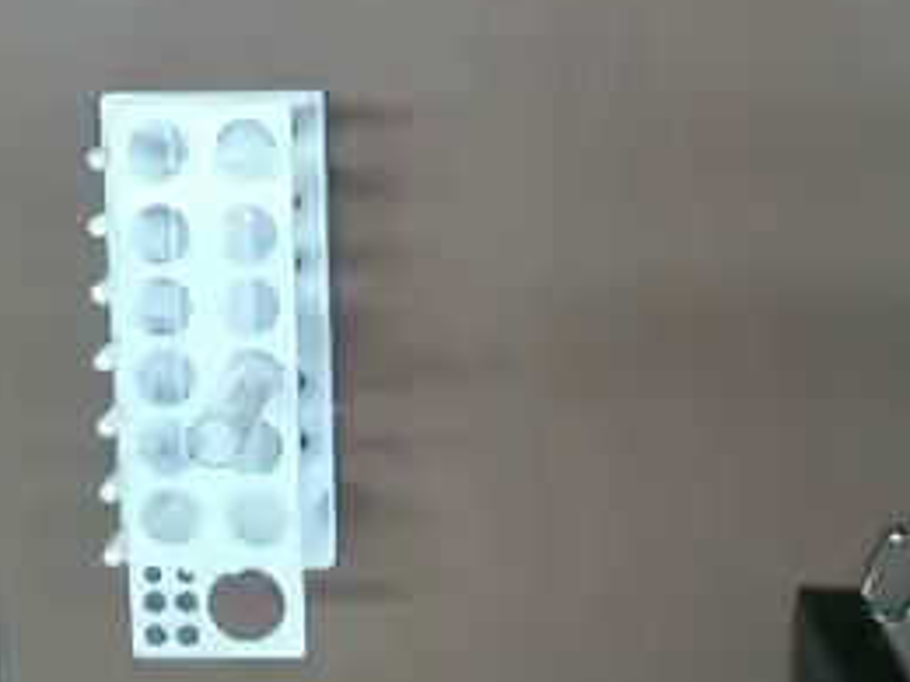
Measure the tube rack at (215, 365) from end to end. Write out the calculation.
Actual size ≈ 22.6 cm
Edges: (207, 92), (225, 659)
Size in pixels = √((225 - 207)² + (659 - 92)²) = 567 px
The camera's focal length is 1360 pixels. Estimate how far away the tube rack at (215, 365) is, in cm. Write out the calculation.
Distance from the camera = focal length · actual size / size in pixels = 1360 · 22.6 / 567 = 54.2 cm
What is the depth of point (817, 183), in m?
0.608
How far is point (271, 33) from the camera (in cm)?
60.9
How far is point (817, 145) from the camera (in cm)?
60.7
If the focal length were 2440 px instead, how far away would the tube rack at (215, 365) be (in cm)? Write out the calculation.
Distance from the camera = focal length · actual size / size in pixels = 2440 · 22.6 / 567 = 97.3 cm
